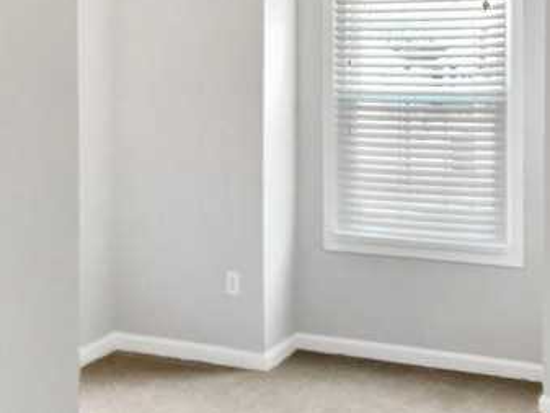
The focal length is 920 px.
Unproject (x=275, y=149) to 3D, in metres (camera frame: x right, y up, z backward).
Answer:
(0.00, 0.29, -4.62)

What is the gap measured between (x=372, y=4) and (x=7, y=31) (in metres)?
3.46

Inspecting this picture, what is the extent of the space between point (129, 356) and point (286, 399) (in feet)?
3.46

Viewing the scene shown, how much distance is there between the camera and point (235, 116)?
4.55 meters

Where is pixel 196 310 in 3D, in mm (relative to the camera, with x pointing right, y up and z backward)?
(-403, -538, -4733)

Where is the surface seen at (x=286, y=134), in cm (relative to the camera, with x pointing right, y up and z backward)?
(6, 37, -475)

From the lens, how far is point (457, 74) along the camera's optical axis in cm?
443

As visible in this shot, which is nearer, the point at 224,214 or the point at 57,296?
the point at 57,296

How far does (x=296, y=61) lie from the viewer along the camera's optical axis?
482 cm

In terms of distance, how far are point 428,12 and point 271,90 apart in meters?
0.85

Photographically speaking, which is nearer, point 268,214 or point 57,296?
point 57,296

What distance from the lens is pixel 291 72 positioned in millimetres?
4772

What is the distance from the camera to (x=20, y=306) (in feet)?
4.48

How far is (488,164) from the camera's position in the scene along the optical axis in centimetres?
442

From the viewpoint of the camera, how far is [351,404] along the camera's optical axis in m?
4.05

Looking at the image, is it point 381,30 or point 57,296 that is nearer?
point 57,296

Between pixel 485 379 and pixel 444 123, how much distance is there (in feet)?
4.12

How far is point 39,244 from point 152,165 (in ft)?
11.2

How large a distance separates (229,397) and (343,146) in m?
1.43

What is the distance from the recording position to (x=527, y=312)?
14.5 feet

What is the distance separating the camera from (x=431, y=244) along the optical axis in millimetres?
4567
